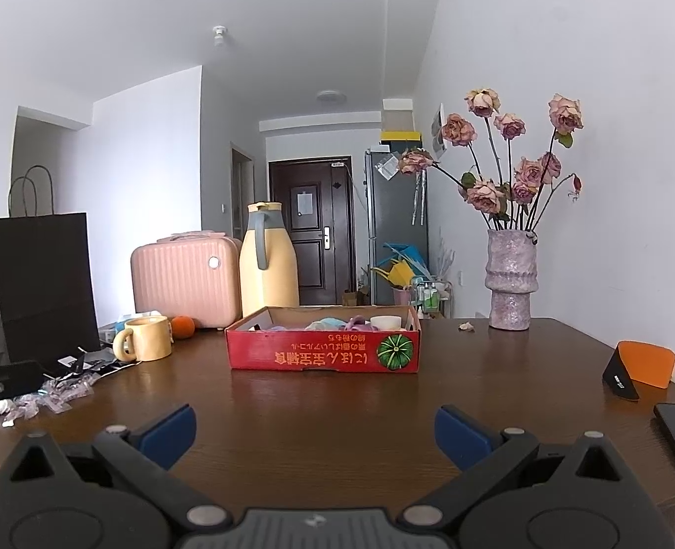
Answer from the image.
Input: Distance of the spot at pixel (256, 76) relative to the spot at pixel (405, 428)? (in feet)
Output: Roughly 12.4ft.
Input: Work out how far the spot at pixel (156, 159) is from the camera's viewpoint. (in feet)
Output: Around 9.9ft.
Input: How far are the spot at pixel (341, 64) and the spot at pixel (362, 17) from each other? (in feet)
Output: Around 2.8ft.
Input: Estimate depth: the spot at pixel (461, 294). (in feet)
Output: The camera is 7.0ft from the spot at pixel (461, 294).
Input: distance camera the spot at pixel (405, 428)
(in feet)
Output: I'd estimate 1.3ft.
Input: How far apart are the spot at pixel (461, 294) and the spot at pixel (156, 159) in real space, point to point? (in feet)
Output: 9.3ft
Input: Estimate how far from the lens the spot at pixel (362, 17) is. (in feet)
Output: Estimated at 7.7ft.
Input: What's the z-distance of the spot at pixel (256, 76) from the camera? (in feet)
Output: About 10.9ft.
